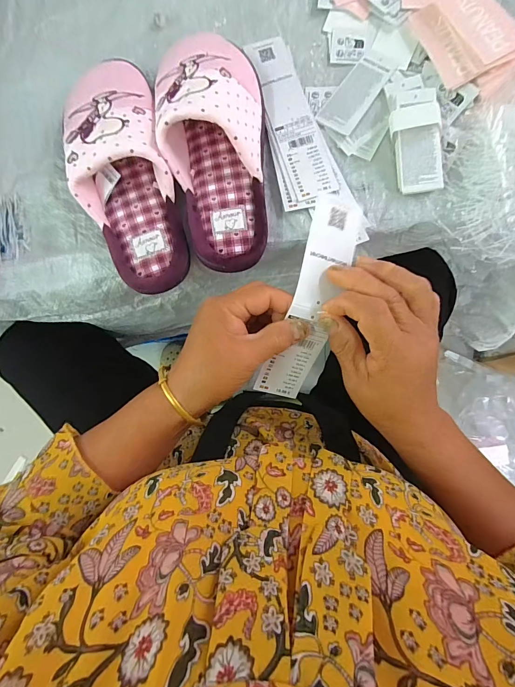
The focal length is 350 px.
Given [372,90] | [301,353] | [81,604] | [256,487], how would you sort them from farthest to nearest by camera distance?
[372,90]
[301,353]
[256,487]
[81,604]

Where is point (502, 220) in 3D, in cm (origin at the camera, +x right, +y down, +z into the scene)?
(23.4, -11.8, 33.2)

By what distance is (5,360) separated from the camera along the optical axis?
1.556 feet

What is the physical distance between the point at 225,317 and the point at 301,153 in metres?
0.21

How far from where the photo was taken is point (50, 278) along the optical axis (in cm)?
38.0

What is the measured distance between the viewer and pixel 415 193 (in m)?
0.35

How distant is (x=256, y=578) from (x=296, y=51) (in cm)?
48.5

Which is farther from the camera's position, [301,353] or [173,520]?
[301,353]

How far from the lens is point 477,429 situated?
0.83 m

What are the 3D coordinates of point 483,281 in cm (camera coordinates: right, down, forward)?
(36.7, -10.0, 56.5)

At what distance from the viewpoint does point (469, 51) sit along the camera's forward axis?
13.12 inches

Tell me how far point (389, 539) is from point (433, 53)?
17.49 inches

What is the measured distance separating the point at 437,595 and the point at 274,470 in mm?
117

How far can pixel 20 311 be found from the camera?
1.352 ft

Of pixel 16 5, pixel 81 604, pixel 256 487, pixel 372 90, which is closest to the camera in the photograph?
pixel 81 604

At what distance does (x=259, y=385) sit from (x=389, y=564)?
0.17m

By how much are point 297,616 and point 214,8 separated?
1.832ft

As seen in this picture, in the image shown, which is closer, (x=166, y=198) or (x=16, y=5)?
(x=166, y=198)

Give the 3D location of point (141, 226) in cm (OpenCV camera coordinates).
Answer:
(-11.6, -11.7, 34.7)

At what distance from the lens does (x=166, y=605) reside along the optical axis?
0.16 metres

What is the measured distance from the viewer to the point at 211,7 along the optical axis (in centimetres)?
39.3

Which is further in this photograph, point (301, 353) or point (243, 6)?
point (243, 6)

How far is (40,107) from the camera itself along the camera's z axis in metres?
0.39
